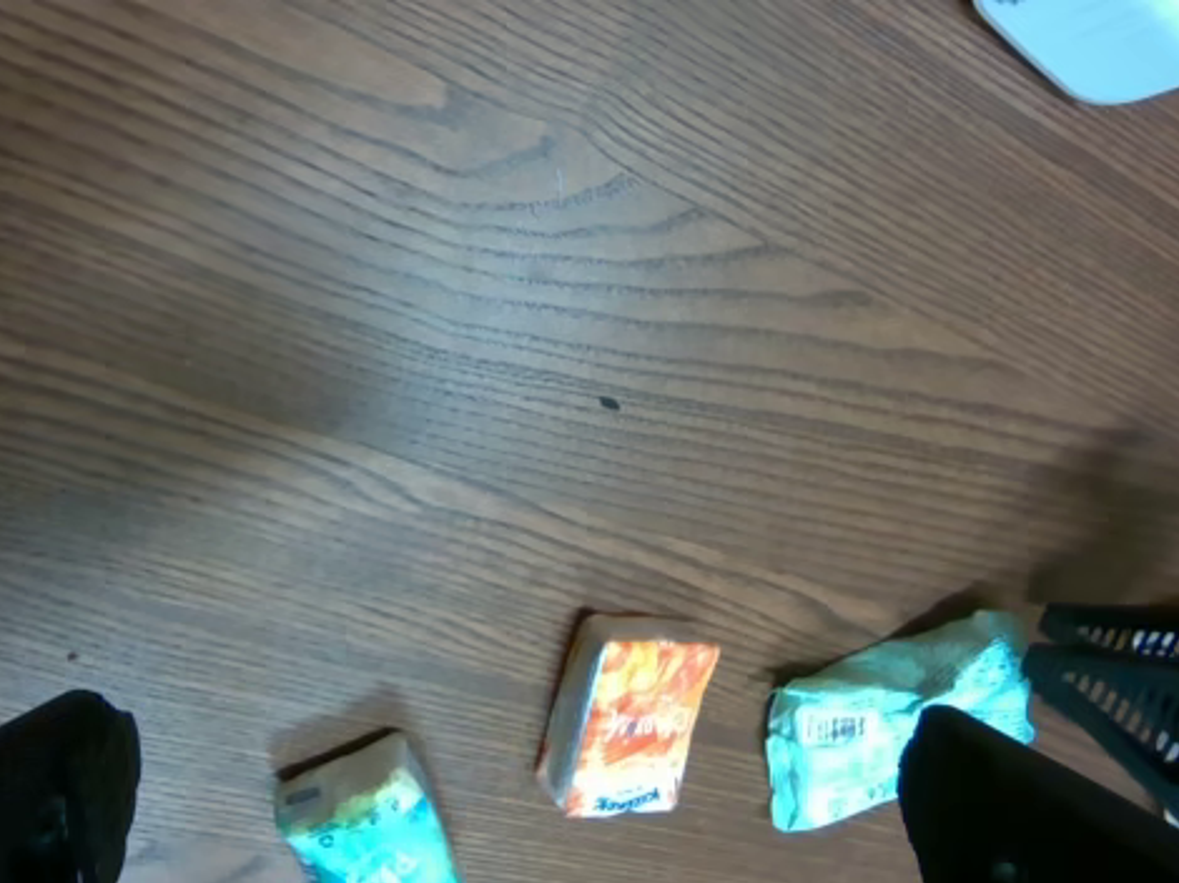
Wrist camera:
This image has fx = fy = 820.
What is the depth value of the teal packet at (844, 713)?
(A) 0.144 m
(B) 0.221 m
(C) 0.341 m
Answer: C
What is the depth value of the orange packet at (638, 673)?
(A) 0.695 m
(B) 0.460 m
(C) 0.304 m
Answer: C
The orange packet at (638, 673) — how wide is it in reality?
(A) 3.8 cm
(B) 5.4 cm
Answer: B
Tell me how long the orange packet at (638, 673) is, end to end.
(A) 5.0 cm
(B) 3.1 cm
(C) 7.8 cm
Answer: C
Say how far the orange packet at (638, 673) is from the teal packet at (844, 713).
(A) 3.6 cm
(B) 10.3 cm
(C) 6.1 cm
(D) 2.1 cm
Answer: B
